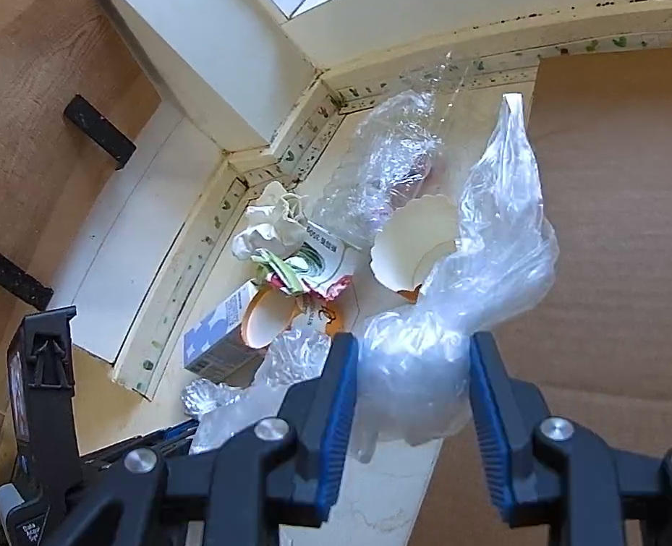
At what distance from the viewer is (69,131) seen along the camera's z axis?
0.320 m

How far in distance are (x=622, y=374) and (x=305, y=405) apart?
14.8cm

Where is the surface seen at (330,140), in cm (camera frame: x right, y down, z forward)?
(-0.7, -13.3, 43.6)

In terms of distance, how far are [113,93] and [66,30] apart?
8.0 cm

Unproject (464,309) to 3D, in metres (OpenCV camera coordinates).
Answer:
(0.034, 0.010, 0.115)

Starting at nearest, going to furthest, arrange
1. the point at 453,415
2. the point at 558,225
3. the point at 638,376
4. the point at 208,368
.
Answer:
the point at 453,415
the point at 638,376
the point at 558,225
the point at 208,368

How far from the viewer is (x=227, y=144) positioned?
1.521 ft

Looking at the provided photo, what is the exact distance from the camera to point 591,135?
0.748 feet

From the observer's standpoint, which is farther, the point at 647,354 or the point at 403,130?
the point at 403,130

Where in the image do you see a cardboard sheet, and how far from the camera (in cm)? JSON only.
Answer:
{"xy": [649, 239], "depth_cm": 17.9}

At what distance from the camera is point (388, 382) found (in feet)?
0.365

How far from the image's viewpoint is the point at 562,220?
218 mm

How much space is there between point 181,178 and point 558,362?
408mm

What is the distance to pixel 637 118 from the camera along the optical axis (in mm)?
210

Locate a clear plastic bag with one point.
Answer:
(482, 253)

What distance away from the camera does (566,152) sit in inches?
9.26

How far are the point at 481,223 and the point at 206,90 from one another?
1.119 feet

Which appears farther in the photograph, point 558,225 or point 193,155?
point 193,155

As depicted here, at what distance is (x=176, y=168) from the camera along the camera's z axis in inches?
17.65
